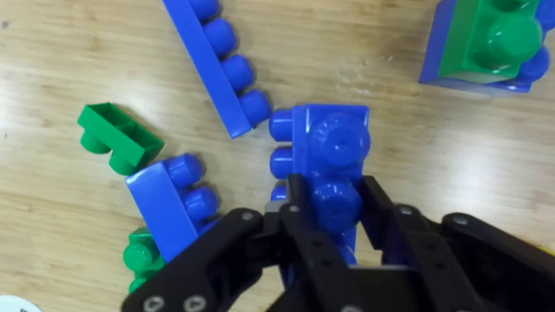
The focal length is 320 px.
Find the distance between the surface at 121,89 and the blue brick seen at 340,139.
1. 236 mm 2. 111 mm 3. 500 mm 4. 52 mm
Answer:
1.
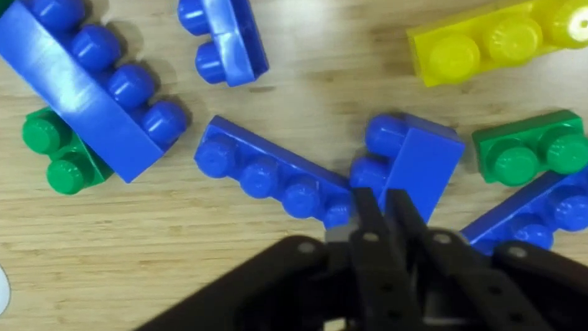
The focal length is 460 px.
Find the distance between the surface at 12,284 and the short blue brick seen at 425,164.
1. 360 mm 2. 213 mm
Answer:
1.
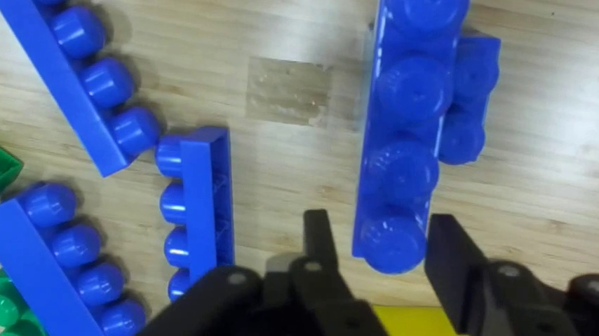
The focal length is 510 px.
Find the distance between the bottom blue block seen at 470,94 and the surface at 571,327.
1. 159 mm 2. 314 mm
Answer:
1.
